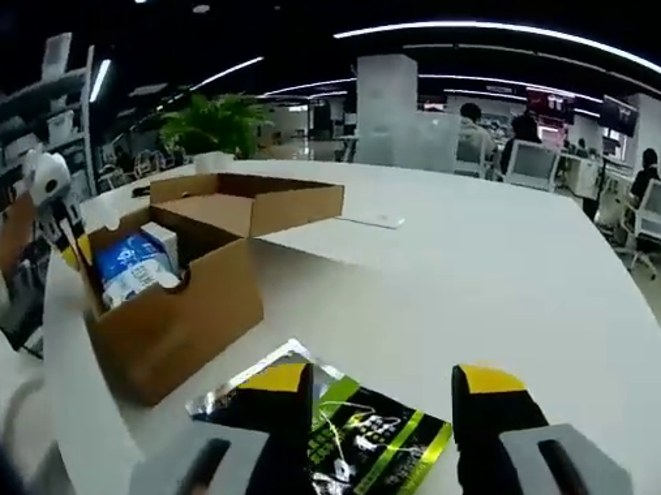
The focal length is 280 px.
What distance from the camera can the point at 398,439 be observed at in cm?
14.3

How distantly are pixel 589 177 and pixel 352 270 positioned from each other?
5443 mm

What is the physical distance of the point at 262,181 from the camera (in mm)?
435

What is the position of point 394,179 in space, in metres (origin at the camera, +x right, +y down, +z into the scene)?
(0.204, -0.223, 0.855)

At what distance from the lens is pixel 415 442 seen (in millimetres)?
139

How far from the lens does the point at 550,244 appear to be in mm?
381

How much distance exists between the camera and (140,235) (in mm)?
361

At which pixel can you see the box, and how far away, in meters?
(181, 297), 0.188 meters

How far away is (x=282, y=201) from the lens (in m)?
0.255

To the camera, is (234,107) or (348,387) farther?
(234,107)

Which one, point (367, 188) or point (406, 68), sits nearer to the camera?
point (367, 188)

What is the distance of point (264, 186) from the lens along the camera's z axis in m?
0.433

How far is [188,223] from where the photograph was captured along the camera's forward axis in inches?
12.18

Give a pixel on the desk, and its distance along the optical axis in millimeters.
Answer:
(520, 278), 302 millimeters

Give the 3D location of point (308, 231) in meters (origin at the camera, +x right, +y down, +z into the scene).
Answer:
(-0.039, -0.028, 0.480)

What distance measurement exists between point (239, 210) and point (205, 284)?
17.2 cm

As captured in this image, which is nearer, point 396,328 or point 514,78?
point 396,328

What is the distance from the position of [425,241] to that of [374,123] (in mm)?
939

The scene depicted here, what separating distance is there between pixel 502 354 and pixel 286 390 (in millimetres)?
208

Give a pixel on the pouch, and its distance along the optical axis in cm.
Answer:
[348, 447], 14.3 cm
